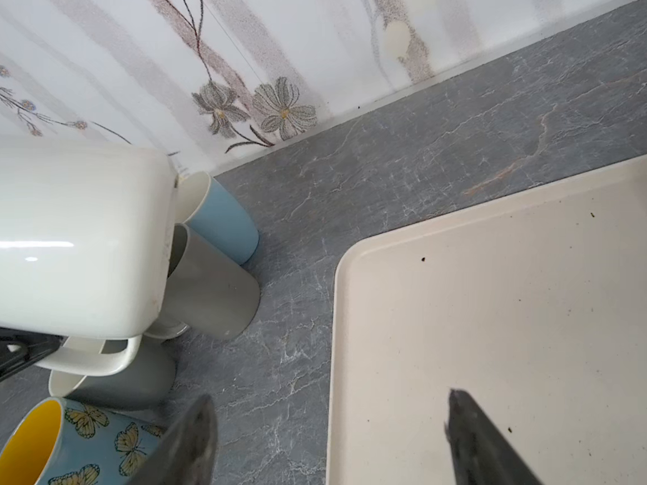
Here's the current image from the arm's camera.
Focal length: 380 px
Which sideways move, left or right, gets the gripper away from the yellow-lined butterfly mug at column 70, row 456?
Right
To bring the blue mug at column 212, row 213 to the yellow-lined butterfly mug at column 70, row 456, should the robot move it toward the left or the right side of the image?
Left
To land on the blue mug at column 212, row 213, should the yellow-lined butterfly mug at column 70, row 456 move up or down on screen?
Up
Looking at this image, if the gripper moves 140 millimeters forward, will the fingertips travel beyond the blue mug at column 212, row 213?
No
